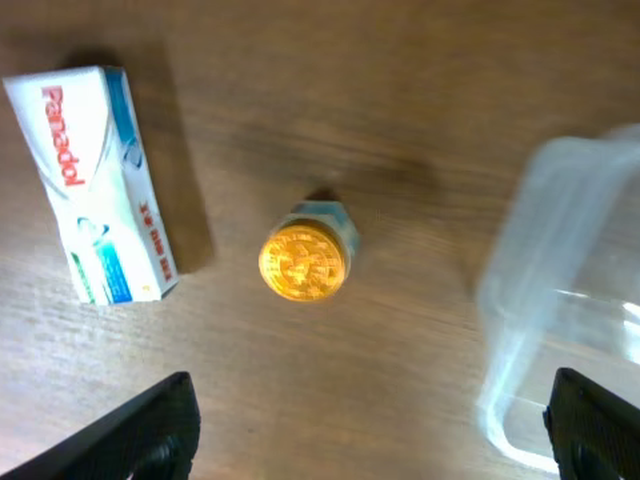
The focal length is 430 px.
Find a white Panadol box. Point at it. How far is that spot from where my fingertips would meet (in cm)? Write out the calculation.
Where the fingertips would meet: pixel (372, 394), depth: about 9.5 cm
White Panadol box: pixel (72, 104), depth: about 20.7 cm
Ahead = object depth - fingertip depth = 20.7 - 9.5 = 11.2 cm
Right of the fingertips: about -14.6 cm
Down from the fingertips: about -9.9 cm
Straight-line distance = sqrt(ahead^2 + right^2 + down^2) = sqrt(11.2^2 + (-14.6)^2 + (-9.9)^2) = 20.9 cm
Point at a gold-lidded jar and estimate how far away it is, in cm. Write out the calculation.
Position in the image: (310, 248)
Edges: (279, 224), (345, 277)
Size in the image = sqrt((345 - 279)^2 + (277 - 224)^2) = 85 px
Actual size: about 4.0 cm
Depth = focal length * actual size / size in the image = 430 * 4.0 / 85 = 20.2 cm
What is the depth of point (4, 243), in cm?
26.5
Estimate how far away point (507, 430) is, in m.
0.285
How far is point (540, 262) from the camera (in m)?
0.247
